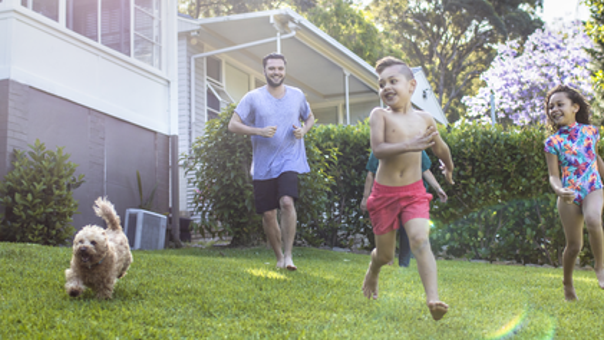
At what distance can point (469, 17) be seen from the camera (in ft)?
84.2

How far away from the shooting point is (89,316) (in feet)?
12.1

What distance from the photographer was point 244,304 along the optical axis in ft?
13.6

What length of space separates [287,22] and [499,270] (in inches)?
306

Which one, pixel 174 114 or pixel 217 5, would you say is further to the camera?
pixel 217 5

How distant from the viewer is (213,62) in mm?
16684

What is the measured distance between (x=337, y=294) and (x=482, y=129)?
5922 millimetres

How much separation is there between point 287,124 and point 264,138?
0.26 m

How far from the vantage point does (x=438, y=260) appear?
902 cm

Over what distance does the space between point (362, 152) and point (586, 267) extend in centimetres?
328

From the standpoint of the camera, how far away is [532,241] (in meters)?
9.58

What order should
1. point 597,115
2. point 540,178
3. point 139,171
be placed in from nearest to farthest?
point 540,178, point 139,171, point 597,115

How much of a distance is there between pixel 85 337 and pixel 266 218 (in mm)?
3513

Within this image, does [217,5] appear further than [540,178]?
Yes

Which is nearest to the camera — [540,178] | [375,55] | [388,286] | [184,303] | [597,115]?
[184,303]

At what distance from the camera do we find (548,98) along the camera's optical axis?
548 centimetres

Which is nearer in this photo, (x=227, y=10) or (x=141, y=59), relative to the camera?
(x=141, y=59)

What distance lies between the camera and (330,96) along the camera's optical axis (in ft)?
67.7

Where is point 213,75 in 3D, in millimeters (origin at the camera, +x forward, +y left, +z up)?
(16752, 2028, 2161)

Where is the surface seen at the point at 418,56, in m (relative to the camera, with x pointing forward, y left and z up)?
(28.37, -4.50, 4.39)

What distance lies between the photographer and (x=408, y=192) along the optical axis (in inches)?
160

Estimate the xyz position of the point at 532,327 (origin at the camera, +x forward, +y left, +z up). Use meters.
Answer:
(3.62, -1.11, -0.76)

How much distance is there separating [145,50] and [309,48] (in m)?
4.35
